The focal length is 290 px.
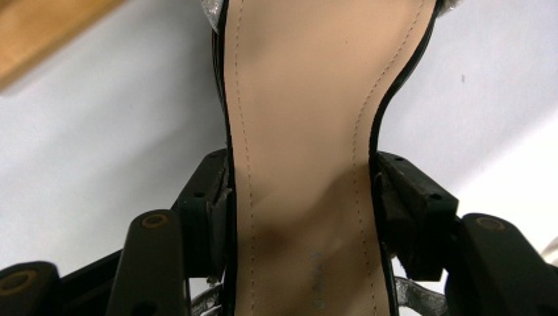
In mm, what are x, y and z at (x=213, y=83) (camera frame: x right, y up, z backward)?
(-33, 38, -144)

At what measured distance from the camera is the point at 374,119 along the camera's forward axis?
88 millimetres

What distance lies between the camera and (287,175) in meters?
0.087

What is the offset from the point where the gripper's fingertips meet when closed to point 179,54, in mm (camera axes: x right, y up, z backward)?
(-59, 59, -27)

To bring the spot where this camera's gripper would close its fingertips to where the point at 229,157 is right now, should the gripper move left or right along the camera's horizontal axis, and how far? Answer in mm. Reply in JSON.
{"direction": "left", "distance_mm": 25}

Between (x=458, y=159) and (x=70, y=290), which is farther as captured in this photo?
(x=458, y=159)

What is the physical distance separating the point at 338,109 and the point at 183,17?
0.099 meters

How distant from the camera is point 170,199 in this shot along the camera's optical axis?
14.8 cm

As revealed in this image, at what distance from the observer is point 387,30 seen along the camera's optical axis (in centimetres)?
8.5

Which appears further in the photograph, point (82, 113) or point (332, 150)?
point (82, 113)

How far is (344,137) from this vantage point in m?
0.088

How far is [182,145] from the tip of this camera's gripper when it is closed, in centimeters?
6.8

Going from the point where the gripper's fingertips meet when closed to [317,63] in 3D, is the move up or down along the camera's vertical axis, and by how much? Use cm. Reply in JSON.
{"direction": "up", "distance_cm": 3.6}

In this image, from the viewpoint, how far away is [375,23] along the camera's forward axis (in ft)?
0.278

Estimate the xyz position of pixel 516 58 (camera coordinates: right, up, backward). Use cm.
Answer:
(13.4, 5.6, -16.0)

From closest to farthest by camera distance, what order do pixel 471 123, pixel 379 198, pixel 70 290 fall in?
pixel 70 290 → pixel 379 198 → pixel 471 123

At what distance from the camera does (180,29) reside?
13.9 cm

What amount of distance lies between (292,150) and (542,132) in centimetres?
17.1

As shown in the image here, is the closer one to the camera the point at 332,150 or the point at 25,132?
the point at 332,150

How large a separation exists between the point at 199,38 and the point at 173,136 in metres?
0.050

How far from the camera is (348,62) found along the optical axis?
0.086m

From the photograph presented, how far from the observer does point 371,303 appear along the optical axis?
8.4cm

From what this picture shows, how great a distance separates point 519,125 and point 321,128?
14.8 centimetres

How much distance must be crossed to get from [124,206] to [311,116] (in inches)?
4.43

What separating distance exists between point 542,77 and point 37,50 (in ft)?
0.854

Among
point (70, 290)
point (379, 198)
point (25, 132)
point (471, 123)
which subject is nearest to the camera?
point (70, 290)

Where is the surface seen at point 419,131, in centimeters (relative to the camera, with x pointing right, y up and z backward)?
(7.8, 1.5, -15.8)
